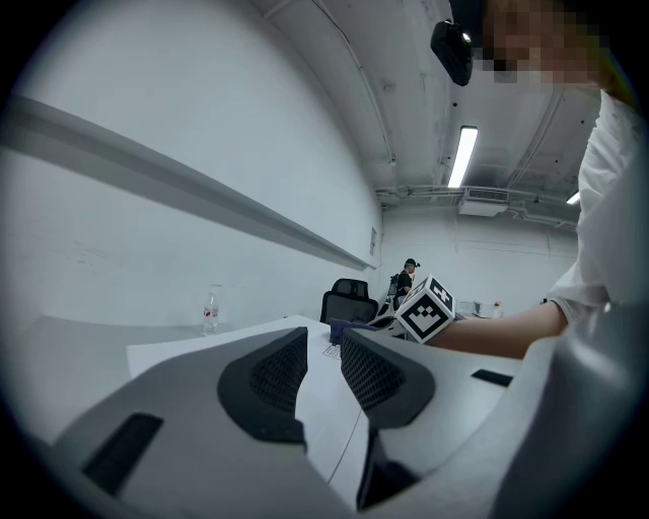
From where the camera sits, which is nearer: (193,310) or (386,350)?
(386,350)

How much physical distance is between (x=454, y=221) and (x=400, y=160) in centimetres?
194.7

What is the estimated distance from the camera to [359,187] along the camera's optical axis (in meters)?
2.153

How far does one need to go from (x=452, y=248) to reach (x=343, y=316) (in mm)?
3102

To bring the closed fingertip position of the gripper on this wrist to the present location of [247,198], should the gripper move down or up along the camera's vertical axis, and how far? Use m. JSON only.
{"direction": "up", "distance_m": 0.381}

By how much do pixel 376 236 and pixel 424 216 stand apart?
1.344 m

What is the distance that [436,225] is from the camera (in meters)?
3.013

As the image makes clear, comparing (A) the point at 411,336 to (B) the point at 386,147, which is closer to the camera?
(A) the point at 411,336

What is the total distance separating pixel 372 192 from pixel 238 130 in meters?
2.659

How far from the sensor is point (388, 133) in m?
1.704

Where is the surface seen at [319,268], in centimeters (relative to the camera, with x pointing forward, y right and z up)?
(164.9, -5.3, -10.6)

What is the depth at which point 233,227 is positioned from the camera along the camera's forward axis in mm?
833

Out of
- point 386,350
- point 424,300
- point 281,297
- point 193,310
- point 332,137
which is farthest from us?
point 332,137

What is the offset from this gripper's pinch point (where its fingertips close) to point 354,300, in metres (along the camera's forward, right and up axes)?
(1.185, 0.249, -0.316)

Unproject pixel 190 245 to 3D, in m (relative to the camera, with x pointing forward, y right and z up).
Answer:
(0.630, -0.683, 0.064)

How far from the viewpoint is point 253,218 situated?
0.941 meters

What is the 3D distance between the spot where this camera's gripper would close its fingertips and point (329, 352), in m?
0.224

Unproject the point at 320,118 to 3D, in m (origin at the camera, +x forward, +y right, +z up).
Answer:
(1.214, -0.039, 1.403)

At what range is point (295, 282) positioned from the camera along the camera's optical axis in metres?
1.332

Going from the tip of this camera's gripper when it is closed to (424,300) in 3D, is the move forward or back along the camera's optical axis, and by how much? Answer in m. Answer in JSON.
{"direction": "forward", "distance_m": 0.087}

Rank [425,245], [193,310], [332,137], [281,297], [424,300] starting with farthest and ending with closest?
[425,245] > [332,137] > [281,297] > [193,310] > [424,300]

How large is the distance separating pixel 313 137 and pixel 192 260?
134.0 centimetres

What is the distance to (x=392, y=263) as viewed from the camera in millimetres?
3389

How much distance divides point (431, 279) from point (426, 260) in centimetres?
347.5

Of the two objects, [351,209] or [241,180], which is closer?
[241,180]

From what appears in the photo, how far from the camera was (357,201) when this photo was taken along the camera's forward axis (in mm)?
2103

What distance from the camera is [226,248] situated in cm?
80.4
